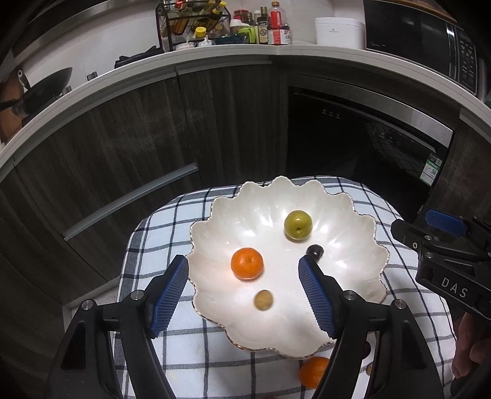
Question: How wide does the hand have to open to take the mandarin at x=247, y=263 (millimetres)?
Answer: Width-wise, the mandarin at x=247, y=263 comes in at 46 mm.

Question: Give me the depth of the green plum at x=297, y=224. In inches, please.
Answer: The range from the camera to the green plum at x=297, y=224 is 11.2 in.

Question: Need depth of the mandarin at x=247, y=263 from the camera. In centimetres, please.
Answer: From the viewpoint of this photo, the mandarin at x=247, y=263 is 24.8 cm away.

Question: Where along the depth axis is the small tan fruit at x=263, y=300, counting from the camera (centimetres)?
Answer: Measured from the camera, the small tan fruit at x=263, y=300 is 22.3 cm away.

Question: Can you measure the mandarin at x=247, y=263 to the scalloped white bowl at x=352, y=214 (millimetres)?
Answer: Measured point to point, the mandarin at x=247, y=263 and the scalloped white bowl at x=352, y=214 are 188 mm apart.

